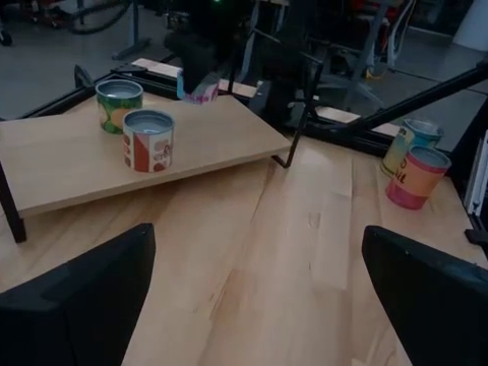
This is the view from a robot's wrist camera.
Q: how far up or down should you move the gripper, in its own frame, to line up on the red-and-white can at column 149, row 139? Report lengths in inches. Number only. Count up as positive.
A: -1.0
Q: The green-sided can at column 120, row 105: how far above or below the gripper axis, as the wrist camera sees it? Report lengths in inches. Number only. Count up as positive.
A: 0.3
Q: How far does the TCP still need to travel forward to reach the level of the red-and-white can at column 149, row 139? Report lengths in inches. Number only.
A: 11.4
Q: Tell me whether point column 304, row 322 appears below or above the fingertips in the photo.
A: Below
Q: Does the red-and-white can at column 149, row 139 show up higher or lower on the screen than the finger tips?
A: Higher
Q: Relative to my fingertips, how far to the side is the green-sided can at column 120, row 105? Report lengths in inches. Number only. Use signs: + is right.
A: -6.7
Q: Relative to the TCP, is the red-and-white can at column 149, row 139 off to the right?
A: No
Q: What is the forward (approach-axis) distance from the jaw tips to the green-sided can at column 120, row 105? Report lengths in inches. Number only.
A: 14.4
